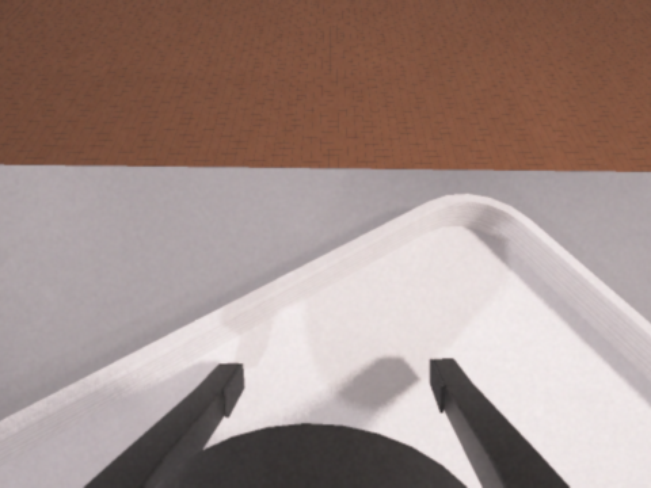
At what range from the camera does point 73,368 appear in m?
0.184

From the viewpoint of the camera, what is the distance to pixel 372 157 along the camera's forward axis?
4.500 ft

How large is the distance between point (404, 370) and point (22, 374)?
0.551ft

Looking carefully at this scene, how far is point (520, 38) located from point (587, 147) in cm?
80.8

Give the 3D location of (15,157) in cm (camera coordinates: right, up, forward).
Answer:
(-101.4, 28.4, 138.4)

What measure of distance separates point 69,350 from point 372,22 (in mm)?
2142

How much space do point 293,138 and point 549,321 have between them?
1.334 metres

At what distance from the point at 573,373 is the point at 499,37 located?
7.080 feet

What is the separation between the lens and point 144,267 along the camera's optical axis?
214 mm

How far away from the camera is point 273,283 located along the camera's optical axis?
178 mm

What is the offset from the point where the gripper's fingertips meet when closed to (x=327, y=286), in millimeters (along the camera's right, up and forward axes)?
(-4, 32, 38)

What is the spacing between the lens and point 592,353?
0.580ft

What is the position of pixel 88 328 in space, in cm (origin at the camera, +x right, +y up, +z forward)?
(-11.1, -4.0, 19.5)

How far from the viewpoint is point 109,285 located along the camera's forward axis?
0.208 meters

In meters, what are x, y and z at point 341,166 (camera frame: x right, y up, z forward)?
(0.058, 0.268, 1.349)

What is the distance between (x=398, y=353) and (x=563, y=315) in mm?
88

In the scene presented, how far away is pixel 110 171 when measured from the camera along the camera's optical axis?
0.257m

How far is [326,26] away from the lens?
1923 mm

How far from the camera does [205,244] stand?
0.222 metres
